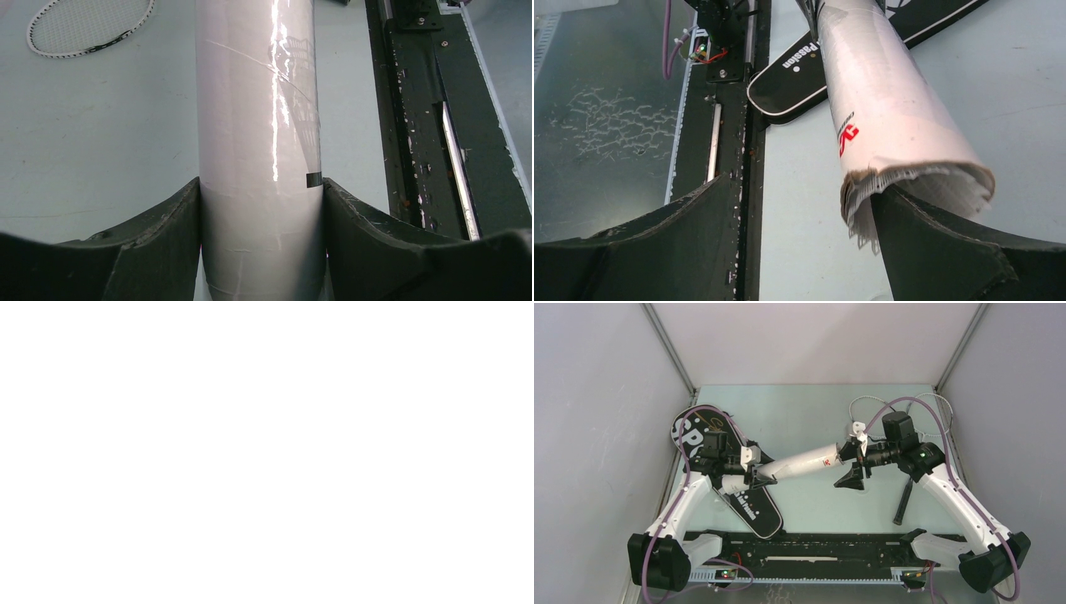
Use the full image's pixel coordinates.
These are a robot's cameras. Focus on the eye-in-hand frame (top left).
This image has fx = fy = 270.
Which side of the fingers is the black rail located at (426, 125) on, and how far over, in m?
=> For the black rail located at (426, 125): 0.218 m to the right.
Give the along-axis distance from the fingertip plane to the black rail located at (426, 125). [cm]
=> Looks like 17.5 cm.
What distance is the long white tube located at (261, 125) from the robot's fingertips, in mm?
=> 50 mm in a straight line.
